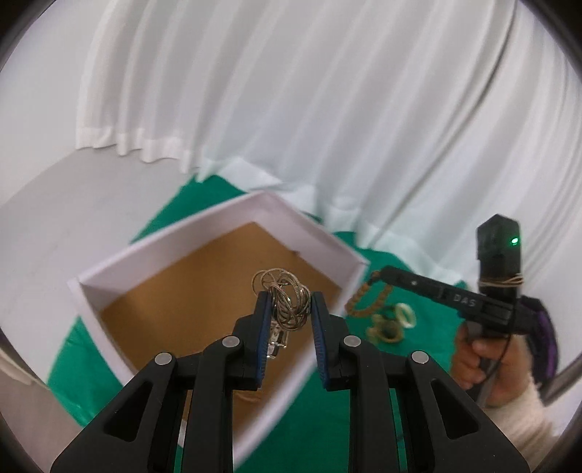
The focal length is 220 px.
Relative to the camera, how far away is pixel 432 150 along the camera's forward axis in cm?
52.5

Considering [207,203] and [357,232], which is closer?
[207,203]

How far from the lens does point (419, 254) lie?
2.383ft

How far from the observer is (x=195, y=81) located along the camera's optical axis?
499mm

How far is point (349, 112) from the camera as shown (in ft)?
1.751

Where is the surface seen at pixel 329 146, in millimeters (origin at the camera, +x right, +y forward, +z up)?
(116, 606, 272)

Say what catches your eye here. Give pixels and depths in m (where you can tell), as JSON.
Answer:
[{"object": "wooden bead bracelet", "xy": [367, 298]}, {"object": "white box", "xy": [215, 233], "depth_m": 0.481}]

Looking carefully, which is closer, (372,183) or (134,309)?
(134,309)

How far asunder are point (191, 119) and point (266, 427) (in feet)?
2.430

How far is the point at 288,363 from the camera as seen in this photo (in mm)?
347

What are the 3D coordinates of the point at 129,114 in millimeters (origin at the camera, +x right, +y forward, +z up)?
(-541, 524, 423)

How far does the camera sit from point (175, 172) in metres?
0.657

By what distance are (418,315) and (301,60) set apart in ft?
2.629

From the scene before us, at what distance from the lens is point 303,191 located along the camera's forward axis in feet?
2.306

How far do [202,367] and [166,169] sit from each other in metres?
0.757

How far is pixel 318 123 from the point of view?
56.5 cm

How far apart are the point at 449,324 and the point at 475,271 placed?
418 millimetres

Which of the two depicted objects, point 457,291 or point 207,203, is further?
point 207,203
